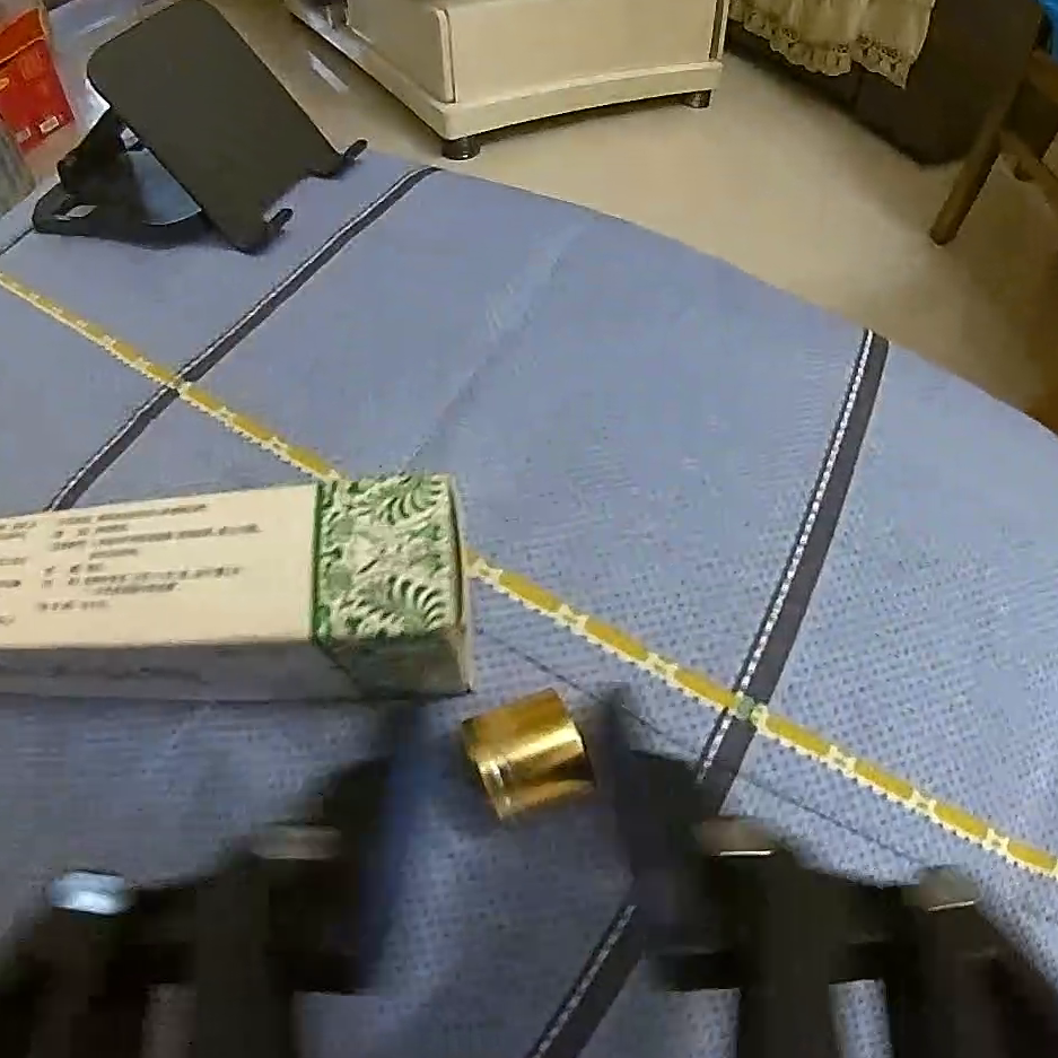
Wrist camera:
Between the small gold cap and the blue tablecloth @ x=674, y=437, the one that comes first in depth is the small gold cap.
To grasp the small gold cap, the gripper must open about 1.9 centimetres.
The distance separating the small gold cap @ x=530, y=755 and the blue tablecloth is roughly 8.7 centimetres.
